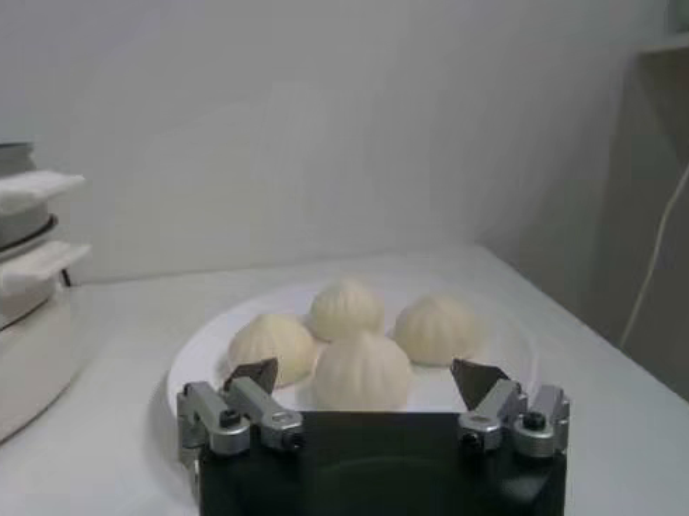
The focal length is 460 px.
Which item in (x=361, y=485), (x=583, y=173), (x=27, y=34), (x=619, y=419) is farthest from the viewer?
(x=583, y=173)

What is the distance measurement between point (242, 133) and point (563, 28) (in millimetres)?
478

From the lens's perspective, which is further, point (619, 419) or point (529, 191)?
point (529, 191)

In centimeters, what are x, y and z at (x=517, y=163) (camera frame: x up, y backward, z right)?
(14.6, -70.6, 26.6)

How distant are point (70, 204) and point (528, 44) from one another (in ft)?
2.275

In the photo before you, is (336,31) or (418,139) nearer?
(336,31)

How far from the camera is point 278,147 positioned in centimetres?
66.3

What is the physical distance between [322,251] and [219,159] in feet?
0.673

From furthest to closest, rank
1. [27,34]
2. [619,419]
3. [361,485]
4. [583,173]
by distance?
[583,173]
[27,34]
[619,419]
[361,485]

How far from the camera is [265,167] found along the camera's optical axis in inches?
26.41

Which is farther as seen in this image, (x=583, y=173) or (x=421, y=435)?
(x=583, y=173)

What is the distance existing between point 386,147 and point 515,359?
386 millimetres

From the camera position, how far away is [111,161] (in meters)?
0.648

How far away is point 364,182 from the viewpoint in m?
0.692

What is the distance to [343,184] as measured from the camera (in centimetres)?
69.0

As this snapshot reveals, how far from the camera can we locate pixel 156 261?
2.297 feet

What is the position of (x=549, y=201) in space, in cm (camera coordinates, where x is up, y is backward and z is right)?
(9.1, -73.4, 32.8)

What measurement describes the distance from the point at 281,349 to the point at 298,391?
0.042 meters

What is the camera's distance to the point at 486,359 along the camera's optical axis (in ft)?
1.378

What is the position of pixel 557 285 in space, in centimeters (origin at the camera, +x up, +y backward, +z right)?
(-4.7, -79.1, 36.9)

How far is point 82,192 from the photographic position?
25.88 inches

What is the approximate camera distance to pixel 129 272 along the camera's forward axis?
701 mm

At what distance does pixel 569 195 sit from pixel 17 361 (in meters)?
0.746
